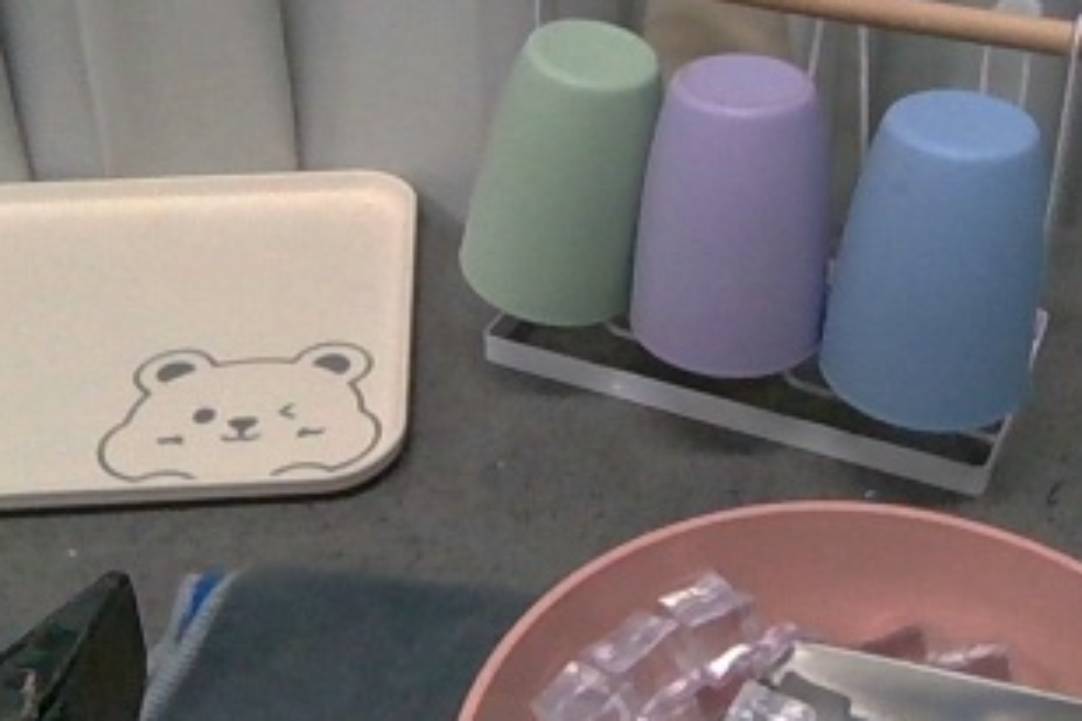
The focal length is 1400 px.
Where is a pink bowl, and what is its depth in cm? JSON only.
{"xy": [838, 568], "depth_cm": 39.9}
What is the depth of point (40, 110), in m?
0.755
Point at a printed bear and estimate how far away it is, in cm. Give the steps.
Pixel: (208, 421)
Opposite edges: (126, 420), (367, 409)
Apparent span = sqrt((367 - 126)^2 + (420 - 409)^2) = 241 px
True span: about 10.4 cm
Depth = focal length * true span / apparent span = 1400 * 10.4 / 241 = 60.4 cm
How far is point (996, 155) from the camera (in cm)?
46.2
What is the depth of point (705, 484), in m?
0.568
